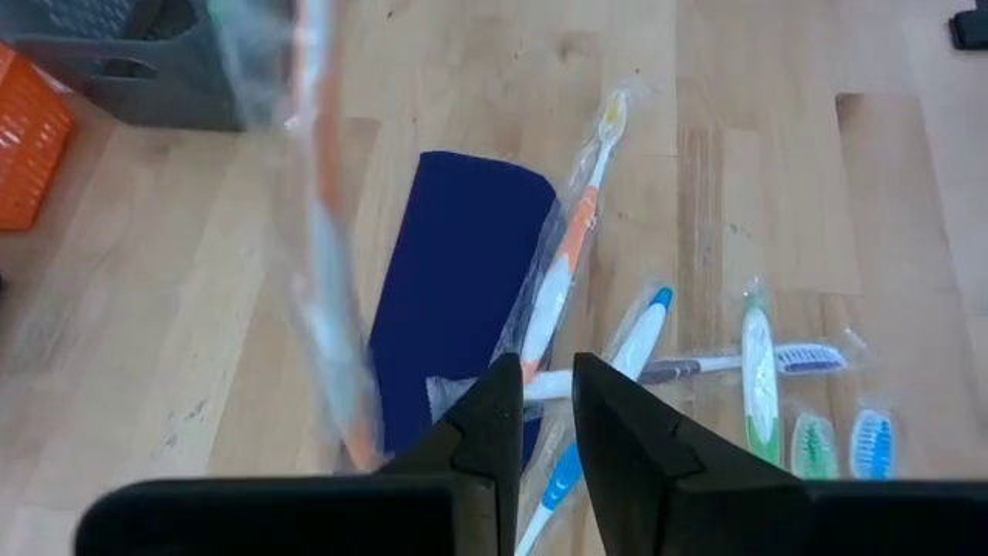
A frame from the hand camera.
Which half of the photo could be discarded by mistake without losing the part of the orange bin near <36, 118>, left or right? Right.
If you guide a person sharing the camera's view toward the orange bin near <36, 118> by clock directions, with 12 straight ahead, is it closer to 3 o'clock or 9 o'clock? 9 o'clock.
